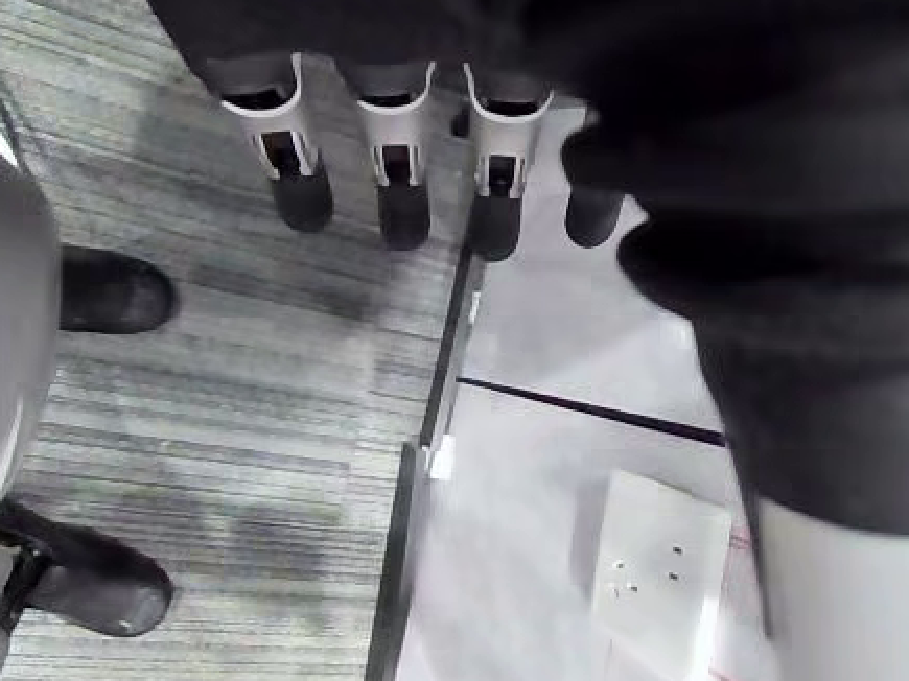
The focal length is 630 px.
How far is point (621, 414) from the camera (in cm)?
37.1
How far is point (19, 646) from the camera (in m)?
0.530
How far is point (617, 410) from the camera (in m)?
0.376
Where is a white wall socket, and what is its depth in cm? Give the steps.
Position in the image: (661, 565)
Opposite edges: (645, 667), (671, 487)
Span in the image = √((671 − 645)² + (667 − 487)²) = 182 px
Actual span ≈ 8.9 cm
Distance from the camera = focal length × actual span ÷ span in the image = 630 × 8.9 ÷ 182 = 30.8 cm
